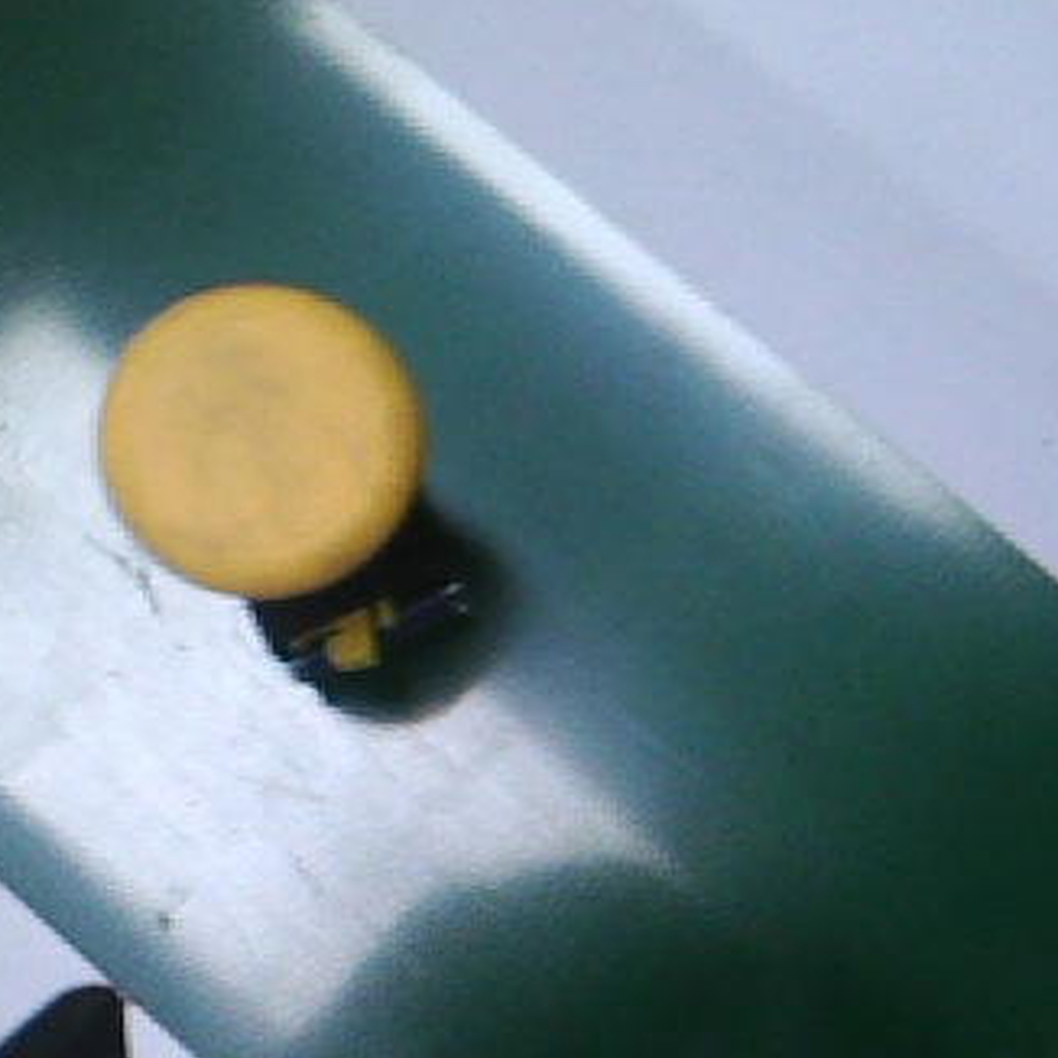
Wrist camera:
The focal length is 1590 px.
With the gripper opened to 2 centimeters, will the yellow button at pixel x=264, y=442 fit between the fingers?
No

